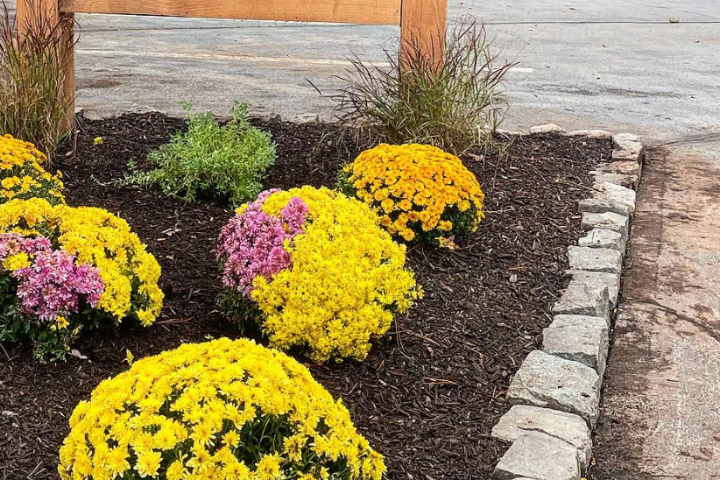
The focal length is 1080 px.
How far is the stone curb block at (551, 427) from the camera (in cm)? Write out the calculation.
Edges: (500, 418), (591, 453)
Actual size ~ 26.1 cm
Size in the image = sqrt((591 - 500)**2 + (453 - 418)**2) = 97 px
Distance from the camera = focal length * actual size / size in the image = 1080 * 26.1 / 97 = 290.6 cm
